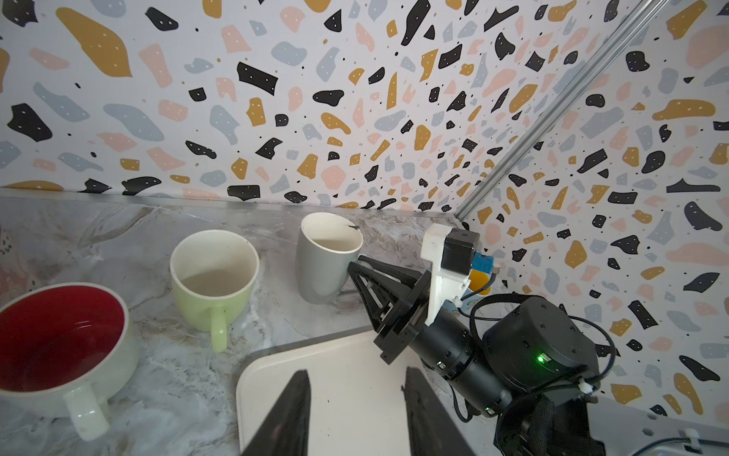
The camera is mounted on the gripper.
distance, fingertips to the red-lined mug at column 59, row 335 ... 324 mm
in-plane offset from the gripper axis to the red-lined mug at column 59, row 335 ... 286 mm left, then 99 mm down
